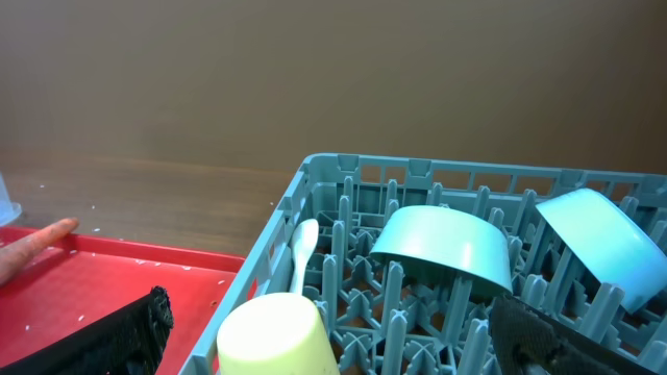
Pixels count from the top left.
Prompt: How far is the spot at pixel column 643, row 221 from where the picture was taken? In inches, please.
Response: 16.4 in

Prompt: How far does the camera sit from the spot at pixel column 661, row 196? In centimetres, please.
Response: 40.5 cm

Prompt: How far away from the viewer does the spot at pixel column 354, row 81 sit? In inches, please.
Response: 22.6 in

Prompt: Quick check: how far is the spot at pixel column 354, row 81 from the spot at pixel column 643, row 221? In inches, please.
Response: 17.4 in

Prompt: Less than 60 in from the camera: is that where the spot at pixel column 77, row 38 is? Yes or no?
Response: yes

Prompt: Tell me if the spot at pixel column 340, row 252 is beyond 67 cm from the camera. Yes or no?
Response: no

